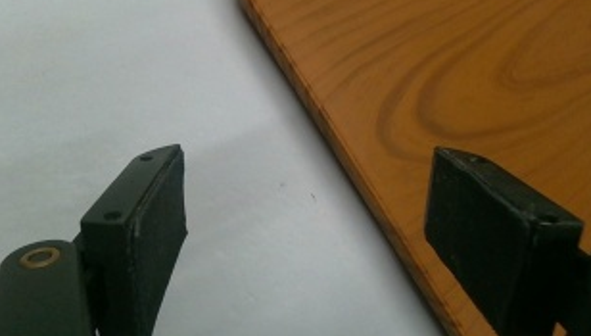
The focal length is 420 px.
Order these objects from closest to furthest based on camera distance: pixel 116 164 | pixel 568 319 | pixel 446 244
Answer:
pixel 568 319, pixel 446 244, pixel 116 164

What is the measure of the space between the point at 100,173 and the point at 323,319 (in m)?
0.097

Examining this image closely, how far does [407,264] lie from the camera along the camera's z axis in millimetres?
168

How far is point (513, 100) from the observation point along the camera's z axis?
232 millimetres

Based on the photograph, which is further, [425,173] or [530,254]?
[425,173]

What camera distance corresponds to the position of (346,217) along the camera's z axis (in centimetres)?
17.2

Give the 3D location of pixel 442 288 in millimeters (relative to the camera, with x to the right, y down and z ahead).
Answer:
(59, 49, 171)

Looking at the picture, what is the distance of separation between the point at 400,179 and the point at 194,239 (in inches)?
3.62

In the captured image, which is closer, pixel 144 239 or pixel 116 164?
pixel 144 239

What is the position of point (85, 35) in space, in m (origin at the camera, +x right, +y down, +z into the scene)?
(-0.084, -0.053, 0.161)

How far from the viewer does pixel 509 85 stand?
23.5 centimetres

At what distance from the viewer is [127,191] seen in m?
0.080

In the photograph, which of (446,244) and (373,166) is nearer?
(446,244)

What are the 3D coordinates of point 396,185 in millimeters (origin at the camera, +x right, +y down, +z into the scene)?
(43, 7, 183)

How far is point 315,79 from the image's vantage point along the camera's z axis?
18.8cm

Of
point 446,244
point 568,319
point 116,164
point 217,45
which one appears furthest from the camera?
point 217,45

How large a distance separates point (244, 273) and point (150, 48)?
9.9 centimetres

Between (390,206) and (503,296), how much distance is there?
0.326 ft

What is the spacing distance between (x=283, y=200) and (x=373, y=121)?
5.8cm

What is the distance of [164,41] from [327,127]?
0.078 metres

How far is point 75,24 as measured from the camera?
0.527 feet

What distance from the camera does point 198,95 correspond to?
6.63 inches

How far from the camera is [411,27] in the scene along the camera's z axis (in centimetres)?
22.3
